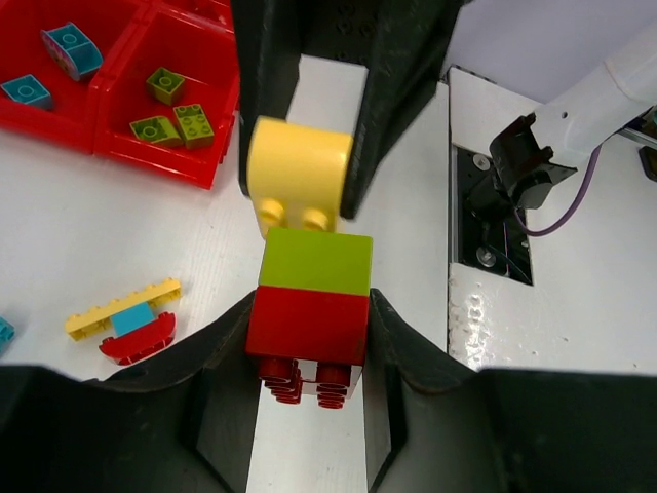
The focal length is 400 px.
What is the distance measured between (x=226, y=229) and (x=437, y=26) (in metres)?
0.329

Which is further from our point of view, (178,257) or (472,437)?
(178,257)

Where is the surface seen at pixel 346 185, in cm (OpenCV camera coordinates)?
(0.7, -2.2, 13.4)

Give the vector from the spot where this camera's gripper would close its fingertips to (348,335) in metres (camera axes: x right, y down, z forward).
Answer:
(0.012, 0.004, -0.046)

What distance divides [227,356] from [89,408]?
48mm

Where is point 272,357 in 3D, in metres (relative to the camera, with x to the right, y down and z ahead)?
(-0.013, 0.027, 0.103)

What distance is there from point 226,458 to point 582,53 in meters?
0.812

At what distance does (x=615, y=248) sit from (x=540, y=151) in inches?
12.69

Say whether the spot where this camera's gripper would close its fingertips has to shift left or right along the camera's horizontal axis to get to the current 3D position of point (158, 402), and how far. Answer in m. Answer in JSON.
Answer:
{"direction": "left", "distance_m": 0.018}

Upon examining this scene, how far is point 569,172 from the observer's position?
1.431 feet

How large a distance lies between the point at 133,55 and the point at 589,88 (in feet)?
1.480

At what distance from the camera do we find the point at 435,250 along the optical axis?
0.514m

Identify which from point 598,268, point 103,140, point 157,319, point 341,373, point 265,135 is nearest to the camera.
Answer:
point 341,373

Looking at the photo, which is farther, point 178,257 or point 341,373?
point 178,257

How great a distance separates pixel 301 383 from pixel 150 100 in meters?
0.453

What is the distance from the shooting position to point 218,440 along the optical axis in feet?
0.279

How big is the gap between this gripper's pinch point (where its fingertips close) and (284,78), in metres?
0.084

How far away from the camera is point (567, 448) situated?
3.0cm

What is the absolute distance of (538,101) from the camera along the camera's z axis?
737mm

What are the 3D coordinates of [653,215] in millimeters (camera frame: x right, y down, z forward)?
(582, -66, 701)

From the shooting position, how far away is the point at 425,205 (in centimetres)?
54.1

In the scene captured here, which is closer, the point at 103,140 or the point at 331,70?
the point at 103,140

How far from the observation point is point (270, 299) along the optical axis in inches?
4.23

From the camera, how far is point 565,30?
0.628 meters

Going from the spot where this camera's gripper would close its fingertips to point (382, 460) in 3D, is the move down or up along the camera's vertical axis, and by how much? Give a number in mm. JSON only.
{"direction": "down", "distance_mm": 26}

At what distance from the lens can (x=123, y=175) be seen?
42.4 cm

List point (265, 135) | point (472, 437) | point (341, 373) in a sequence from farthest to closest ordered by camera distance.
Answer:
point (265, 135)
point (341, 373)
point (472, 437)
